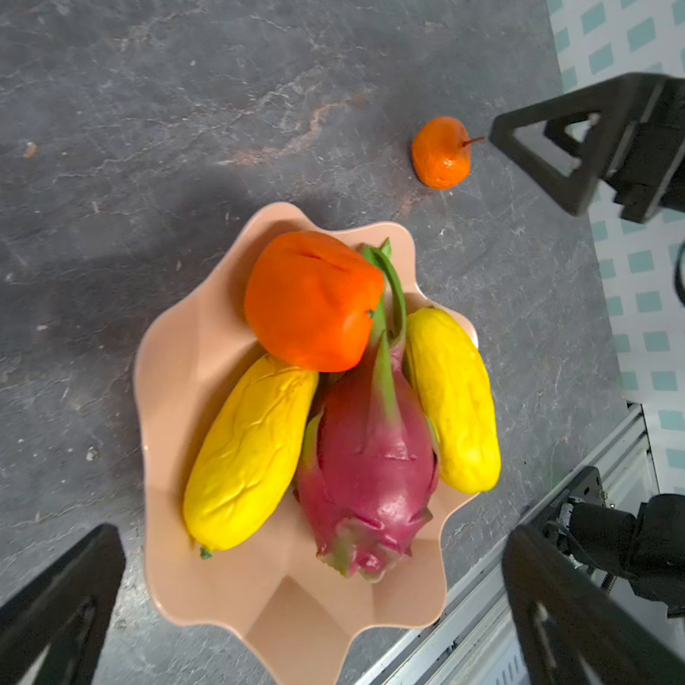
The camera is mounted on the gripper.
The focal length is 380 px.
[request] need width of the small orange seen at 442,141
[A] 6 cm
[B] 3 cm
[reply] A
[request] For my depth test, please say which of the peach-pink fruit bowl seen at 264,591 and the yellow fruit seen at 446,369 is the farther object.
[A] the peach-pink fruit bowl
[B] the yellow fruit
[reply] B
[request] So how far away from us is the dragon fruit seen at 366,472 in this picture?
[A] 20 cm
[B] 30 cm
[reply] A
